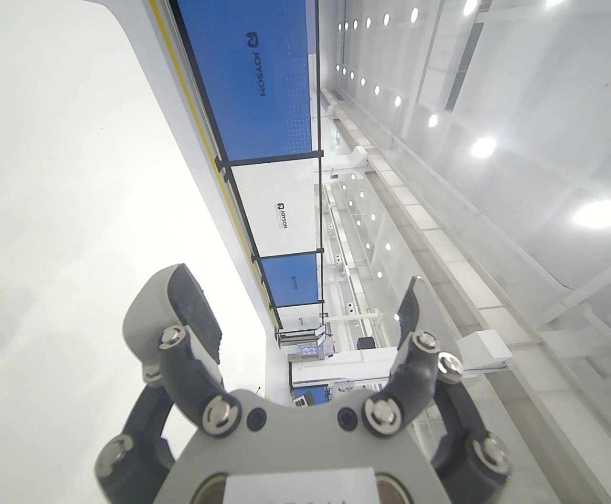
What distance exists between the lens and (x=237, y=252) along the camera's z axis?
2.065m

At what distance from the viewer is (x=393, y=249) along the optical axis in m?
4.802

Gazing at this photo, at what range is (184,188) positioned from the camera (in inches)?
14.59

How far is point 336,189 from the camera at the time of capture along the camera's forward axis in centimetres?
636.0

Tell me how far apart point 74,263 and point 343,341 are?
4784 mm

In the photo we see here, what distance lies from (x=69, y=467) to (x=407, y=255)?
16.306 feet

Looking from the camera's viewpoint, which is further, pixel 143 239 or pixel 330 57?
pixel 330 57

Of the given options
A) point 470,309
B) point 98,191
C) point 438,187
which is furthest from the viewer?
point 438,187

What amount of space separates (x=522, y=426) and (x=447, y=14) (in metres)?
5.904

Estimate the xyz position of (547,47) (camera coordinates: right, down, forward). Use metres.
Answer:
(2.736, -2.318, 2.327)

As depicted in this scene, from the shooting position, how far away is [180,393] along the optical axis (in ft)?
0.224

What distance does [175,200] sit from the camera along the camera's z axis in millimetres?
342

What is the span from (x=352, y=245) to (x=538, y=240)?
137.96 inches

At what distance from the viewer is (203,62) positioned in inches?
52.81

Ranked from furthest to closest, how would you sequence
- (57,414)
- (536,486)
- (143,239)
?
(536,486)
(143,239)
(57,414)

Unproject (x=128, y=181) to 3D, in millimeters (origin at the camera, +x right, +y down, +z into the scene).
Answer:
(-204, -91, 253)

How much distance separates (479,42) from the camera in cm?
300.4

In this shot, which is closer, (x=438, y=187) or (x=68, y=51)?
(x=68, y=51)

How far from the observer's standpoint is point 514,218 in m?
2.894

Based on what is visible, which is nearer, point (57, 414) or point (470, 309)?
point (57, 414)

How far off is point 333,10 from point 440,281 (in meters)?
7.616

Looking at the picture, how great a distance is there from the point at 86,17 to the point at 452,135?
4.790 m

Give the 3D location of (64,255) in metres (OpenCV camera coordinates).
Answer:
(-0.204, -0.002, 0.184)
